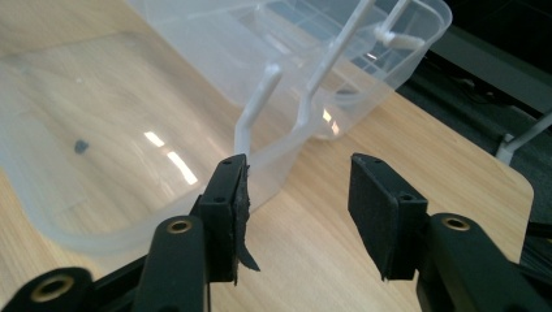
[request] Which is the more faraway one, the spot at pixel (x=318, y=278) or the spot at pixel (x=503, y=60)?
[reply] spot at pixel (x=503, y=60)
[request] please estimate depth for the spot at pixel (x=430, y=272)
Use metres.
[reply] 0.069
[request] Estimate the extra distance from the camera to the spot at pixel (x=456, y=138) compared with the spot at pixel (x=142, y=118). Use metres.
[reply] 0.094
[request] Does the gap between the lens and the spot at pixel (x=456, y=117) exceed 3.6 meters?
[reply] No.
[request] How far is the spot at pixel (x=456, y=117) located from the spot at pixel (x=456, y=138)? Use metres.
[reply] 1.411
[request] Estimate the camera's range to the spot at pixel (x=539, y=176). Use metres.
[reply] 1.418
